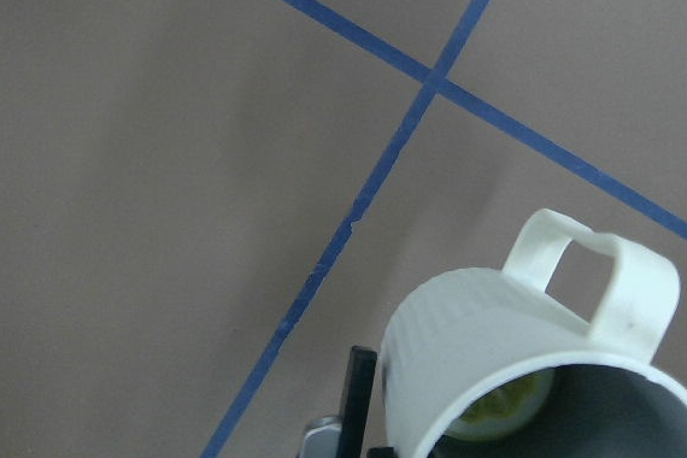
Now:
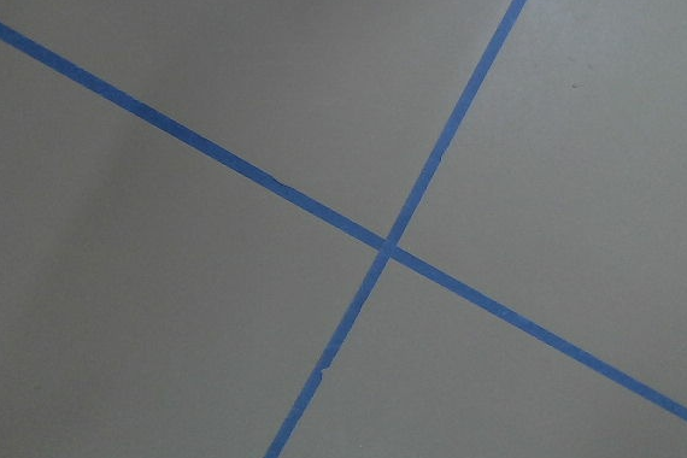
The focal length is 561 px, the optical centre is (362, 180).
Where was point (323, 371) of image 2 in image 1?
[353, 225]
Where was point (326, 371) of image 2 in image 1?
[356, 224]
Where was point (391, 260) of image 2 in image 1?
[437, 96]
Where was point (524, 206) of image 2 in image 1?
[616, 31]
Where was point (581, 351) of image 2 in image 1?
[674, 218]
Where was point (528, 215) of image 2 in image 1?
[620, 42]
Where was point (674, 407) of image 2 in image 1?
out of view
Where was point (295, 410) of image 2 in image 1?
[321, 266]
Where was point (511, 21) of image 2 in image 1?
out of view
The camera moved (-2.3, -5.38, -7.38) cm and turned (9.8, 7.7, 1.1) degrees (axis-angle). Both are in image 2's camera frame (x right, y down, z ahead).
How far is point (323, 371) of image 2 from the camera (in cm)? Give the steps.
In image 1: (353, 225)
Lens distortion: small
Without the rotation = (353, 225) rotated by (-9.8, -7.7, -1.1) degrees = (277, 326)
Disparity in x = 277 − 323 = -46 px
Pixels from centre = 277 − 362 = -85 px
Depth = (focal length × move right − pixels from centre × move ahead) / disparity = (561 × (-2.3) − (-85) × (-7.38)) / (-46) = (-1290.3 − 627.3) / (-46) = -1917.6 / (-46) = 41.7 cm
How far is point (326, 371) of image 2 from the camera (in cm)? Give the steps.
In image 1: (356, 224)
Lens distortion: small
Without the rotation = (356, 224) rotated by (-9.8, -7.7, -1.1) degrees = (280, 325)
Disparity in x = 280 − 326 = -46 px
Pixels from centre = 280 − 362 = -82 px
Depth = (focal length × move right − pixels from centre × move ahead) / disparity = (561 × (-2.3) − (-82) × (-7.38)) / (-46) = (-1290.3 − 605.16) / (-46) = -1895.46 / (-46) = 41.2 cm
